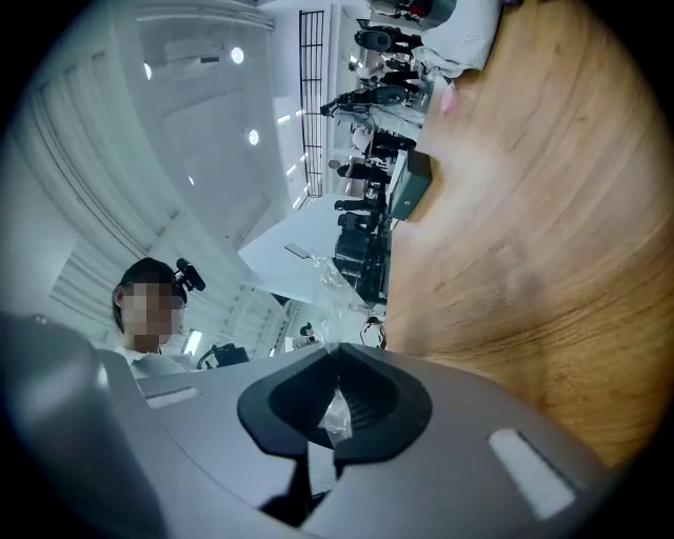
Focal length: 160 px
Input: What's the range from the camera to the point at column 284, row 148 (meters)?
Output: 5.39 m
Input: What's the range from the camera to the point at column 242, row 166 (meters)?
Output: 4.75 m
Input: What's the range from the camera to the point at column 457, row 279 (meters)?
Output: 0.24 m
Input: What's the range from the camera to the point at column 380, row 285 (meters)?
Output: 1.15 m
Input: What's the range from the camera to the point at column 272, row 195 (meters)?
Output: 6.66 m
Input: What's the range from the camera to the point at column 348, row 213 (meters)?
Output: 3.42 m
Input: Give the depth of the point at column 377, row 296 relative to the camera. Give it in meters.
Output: 1.11 m
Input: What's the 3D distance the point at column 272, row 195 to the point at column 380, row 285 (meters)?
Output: 7.34 m
